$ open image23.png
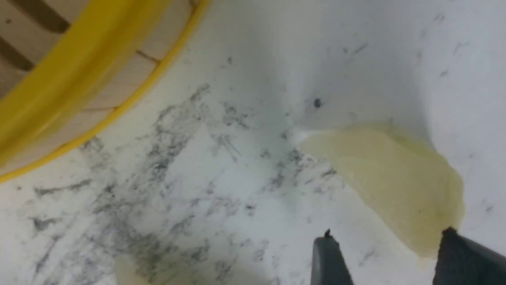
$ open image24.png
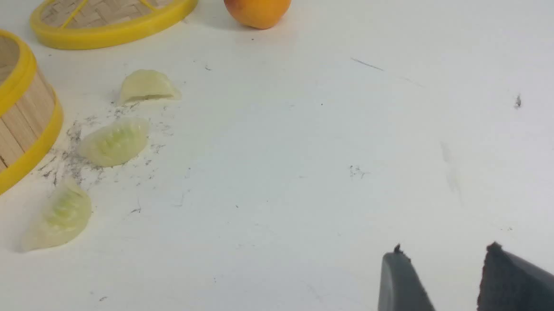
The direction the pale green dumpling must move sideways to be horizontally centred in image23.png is left.
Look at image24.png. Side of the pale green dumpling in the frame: left.
